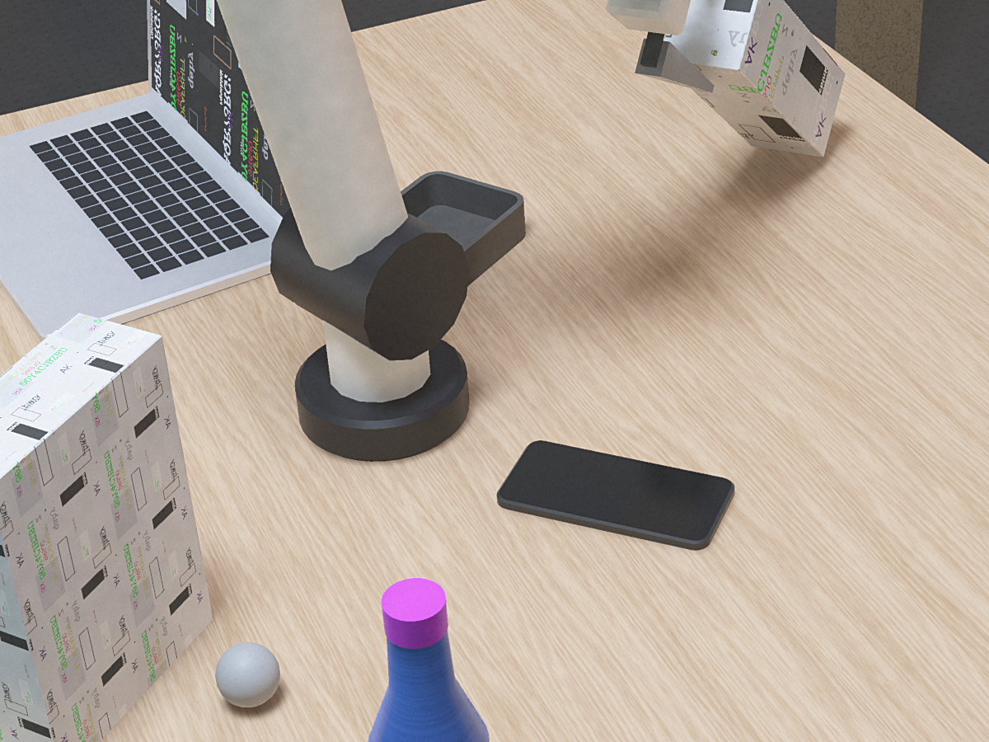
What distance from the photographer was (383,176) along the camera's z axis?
1310mm

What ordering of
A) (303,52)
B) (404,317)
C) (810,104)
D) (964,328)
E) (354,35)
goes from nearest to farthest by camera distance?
1. (303,52)
2. (404,317)
3. (964,328)
4. (810,104)
5. (354,35)

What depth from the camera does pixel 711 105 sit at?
5.342 ft

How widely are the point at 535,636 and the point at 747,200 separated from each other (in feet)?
1.784

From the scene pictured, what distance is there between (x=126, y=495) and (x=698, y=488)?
39.3 centimetres

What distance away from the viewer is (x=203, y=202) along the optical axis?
1686mm

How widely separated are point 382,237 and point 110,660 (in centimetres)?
33.0

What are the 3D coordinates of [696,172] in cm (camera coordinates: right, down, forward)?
(17.0, -16.7, 170.7)

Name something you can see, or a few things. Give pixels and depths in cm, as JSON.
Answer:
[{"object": "laptop", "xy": [143, 188], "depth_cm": 171.2}, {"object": "box", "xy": [763, 72], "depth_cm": 154.5}]

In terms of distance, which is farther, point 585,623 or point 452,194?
point 452,194

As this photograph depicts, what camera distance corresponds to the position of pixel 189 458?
4.659ft

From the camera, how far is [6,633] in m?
1.117

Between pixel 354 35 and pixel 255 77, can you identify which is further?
pixel 354 35

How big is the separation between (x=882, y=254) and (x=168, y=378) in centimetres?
65.0

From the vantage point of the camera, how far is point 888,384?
4.745 ft

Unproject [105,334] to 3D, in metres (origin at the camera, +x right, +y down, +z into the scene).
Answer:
(-0.222, -0.021, 1.159)

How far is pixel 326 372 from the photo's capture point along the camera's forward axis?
4.711 ft

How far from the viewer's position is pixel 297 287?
1.370 m
